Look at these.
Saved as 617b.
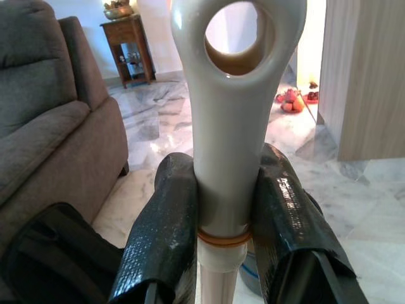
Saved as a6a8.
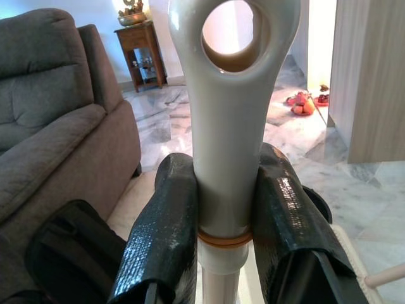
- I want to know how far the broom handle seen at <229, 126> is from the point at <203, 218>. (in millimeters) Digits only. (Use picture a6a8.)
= 35
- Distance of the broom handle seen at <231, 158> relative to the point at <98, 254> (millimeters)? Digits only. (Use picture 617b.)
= 940
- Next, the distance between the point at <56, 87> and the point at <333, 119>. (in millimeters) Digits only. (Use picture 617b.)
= 1235
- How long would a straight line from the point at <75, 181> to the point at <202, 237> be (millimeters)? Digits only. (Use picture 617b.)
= 986
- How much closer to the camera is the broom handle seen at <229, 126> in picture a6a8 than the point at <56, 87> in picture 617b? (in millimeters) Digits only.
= 916
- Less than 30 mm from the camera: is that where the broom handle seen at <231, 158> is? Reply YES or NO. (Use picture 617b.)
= NO
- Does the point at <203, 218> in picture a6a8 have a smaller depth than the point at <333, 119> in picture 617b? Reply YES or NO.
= YES
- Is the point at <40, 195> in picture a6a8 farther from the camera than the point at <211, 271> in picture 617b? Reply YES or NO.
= YES
